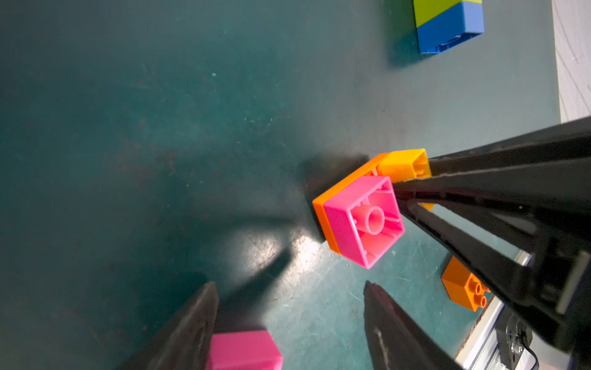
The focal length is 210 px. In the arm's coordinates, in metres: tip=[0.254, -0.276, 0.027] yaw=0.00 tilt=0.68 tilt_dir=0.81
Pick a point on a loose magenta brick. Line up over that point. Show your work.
Loose magenta brick: at (245, 350)
Going straight down, the gripper lands at: (279, 283)
Gap right in the picture ≈ -0.021 m
Gap up in the picture ≈ -0.018 m
Picture right, in the arm's axes = (cos(yaw), sin(yaw)) = (cos(0.00), sin(0.00)) = (1.000, 0.000)
Picture up, in the arm's axes = (-sin(yaw), cos(yaw)) = (0.000, 1.000)
Move = gap right · picture right + gap up · picture up = -0.021 · (1.000, 0.000) + (-0.018) · (0.000, 1.000) = (-0.021, -0.018) m
Target = tip + move = (0.254, -0.276) + (-0.021, -0.018) = (0.233, -0.294) m
Distance to move = √((-0.021)² + (-0.018)²) = 0.028 m
Lined up to begin with (within 0.02 m)? 0.028 ≥ 0.02, so no
